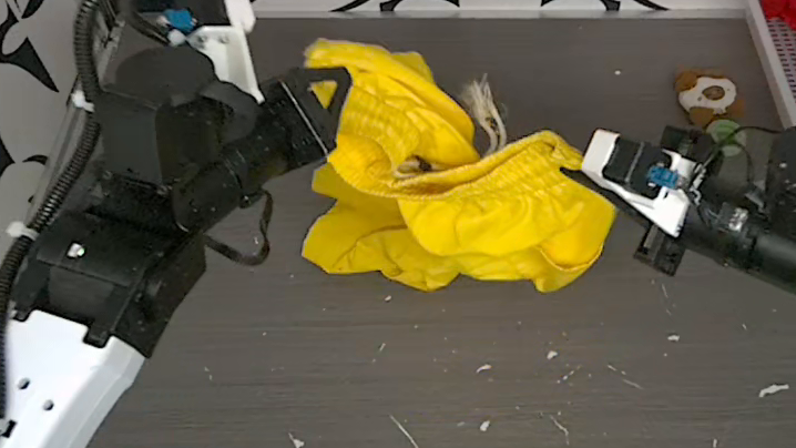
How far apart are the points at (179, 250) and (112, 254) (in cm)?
3.6
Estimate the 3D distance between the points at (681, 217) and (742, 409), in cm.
40.8
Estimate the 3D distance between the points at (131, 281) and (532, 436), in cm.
53.3
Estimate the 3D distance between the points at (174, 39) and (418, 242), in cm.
29.5
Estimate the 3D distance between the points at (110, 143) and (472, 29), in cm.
81.0
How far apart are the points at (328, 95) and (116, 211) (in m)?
0.203
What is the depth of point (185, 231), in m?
0.504
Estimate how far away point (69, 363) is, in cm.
44.3
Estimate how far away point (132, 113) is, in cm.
47.0
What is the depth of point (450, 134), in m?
0.748
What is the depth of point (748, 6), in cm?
113.1
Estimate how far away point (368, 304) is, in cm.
95.5
